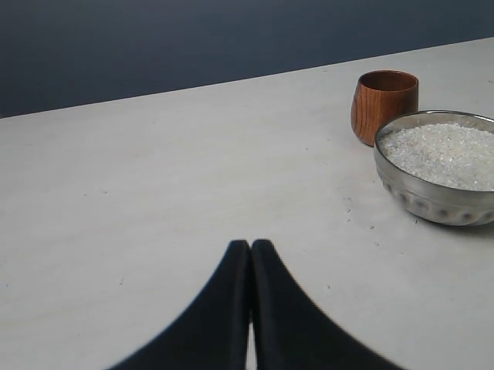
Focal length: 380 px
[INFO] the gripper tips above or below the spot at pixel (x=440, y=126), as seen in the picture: below
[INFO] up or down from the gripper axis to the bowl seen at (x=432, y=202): down
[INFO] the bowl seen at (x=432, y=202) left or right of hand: right
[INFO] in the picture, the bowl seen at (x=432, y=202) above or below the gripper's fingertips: above
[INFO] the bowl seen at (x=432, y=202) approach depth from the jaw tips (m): 0.186
